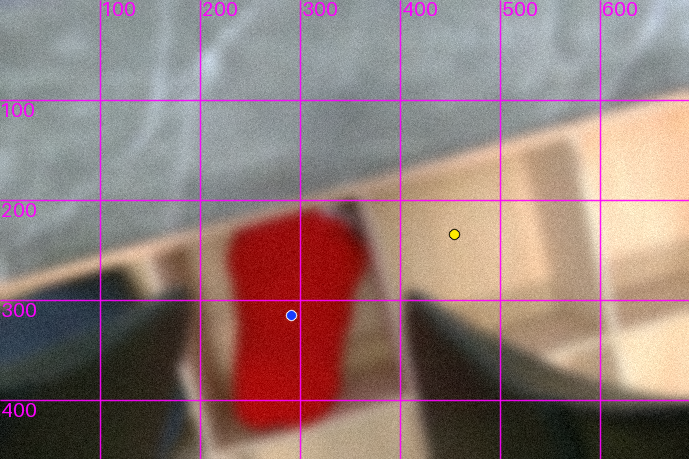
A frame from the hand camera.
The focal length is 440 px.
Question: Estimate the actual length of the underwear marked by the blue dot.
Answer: Roughly 10.7 centimetres.

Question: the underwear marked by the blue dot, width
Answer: I'd put it at 6.0 centimetres.

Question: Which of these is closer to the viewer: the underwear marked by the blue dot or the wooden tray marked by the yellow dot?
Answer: Going with the underwear.

